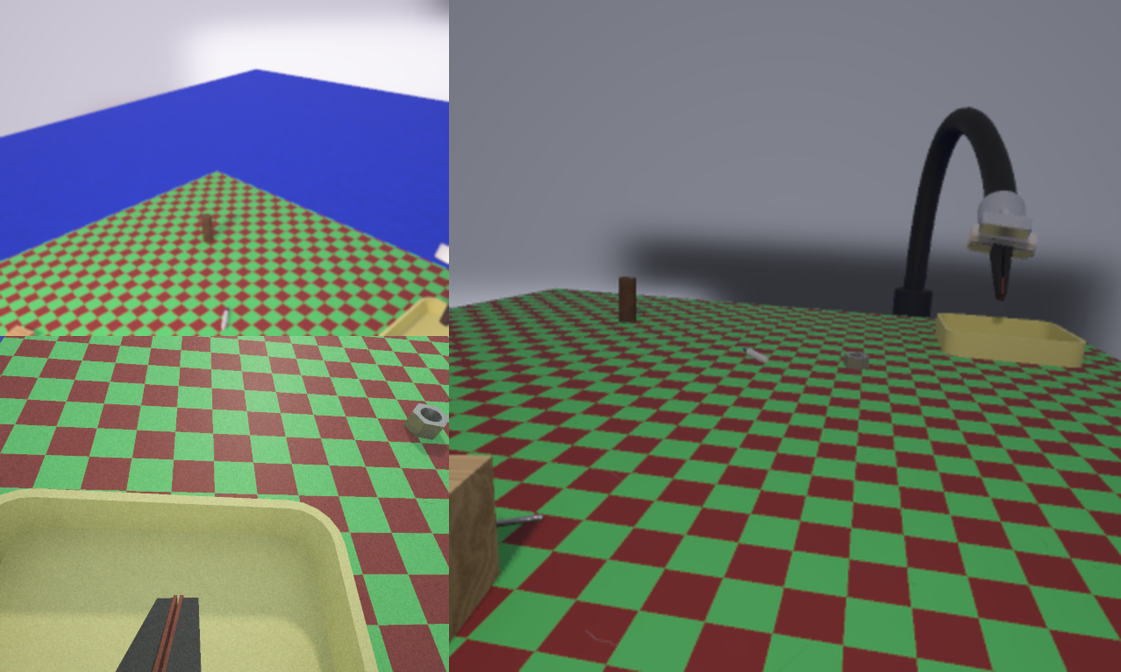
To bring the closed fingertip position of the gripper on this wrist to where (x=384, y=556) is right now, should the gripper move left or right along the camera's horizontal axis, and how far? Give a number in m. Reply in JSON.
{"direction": "right", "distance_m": 0.106}

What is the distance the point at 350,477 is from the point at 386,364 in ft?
0.554

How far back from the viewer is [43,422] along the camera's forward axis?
0.726 feet

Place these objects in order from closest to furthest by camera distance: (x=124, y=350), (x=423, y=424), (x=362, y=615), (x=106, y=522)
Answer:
(x=362, y=615)
(x=106, y=522)
(x=423, y=424)
(x=124, y=350)

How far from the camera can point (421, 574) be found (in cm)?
18.2

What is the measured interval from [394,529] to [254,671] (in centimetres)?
12.4

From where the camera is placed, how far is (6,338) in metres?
0.274

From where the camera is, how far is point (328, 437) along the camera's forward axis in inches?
9.51

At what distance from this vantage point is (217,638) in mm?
148

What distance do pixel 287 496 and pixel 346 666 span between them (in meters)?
0.103

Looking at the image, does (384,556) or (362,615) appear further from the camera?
(384,556)

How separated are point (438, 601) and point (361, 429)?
0.454ft

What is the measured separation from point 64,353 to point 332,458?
239mm

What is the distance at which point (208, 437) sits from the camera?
22.9cm

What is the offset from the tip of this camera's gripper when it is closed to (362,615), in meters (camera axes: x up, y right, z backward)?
(-0.017, 0.070, -0.048)

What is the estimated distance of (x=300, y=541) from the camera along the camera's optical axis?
0.180 m

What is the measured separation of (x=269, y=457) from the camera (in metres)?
0.224

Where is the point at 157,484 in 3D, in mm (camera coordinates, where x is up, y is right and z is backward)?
(13, -42, -200)

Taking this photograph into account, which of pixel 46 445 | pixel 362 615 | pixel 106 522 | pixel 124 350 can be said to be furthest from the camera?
pixel 124 350

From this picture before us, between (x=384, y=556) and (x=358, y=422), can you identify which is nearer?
(x=384, y=556)

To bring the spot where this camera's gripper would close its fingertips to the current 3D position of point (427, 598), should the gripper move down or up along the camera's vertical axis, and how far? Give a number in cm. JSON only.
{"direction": "down", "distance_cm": 2.2}

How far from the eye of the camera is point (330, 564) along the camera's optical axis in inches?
6.09

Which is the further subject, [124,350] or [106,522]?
[124,350]

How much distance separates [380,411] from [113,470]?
0.731 ft

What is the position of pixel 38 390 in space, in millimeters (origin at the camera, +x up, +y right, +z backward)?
(87, -142, -240)

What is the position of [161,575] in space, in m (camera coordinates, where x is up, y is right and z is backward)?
(-0.037, -0.032, -0.163)

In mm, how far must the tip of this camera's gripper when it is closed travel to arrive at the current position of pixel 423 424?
248
